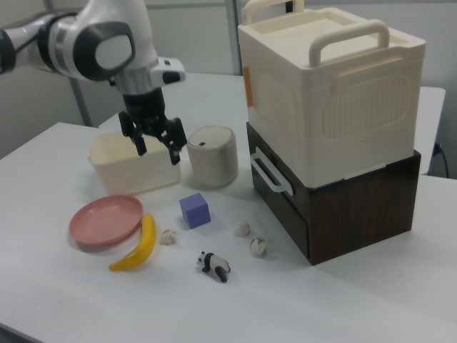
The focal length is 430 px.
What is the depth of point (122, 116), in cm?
88.5
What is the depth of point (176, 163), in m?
0.893
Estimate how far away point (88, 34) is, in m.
0.660
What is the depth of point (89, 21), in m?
0.670
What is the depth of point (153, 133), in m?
0.856
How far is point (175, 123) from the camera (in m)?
0.832
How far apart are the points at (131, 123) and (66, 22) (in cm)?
26.8
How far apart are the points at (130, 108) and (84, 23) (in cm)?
18.9
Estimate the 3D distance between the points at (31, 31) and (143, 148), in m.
0.323
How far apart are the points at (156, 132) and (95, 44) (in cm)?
23.1
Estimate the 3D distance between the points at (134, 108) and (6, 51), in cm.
23.1
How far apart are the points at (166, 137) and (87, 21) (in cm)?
26.9
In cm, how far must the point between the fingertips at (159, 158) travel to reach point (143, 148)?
4.6
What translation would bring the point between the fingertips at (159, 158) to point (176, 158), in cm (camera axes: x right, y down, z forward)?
4.1, 0.1, -4.1
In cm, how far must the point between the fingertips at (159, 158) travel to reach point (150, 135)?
6.5
